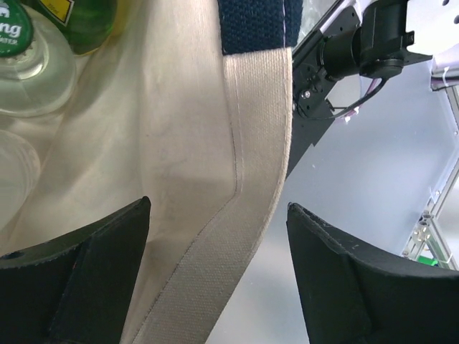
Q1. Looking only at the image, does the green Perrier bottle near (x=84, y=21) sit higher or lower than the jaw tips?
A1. higher

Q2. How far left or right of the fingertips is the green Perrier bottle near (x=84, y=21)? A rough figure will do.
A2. left by 9 centimeters

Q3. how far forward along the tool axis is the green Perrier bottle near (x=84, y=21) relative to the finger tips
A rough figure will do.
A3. 12 centimeters

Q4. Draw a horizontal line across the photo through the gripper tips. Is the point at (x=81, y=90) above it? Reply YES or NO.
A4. YES

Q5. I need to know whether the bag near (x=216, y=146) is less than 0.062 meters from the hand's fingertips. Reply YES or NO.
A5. YES

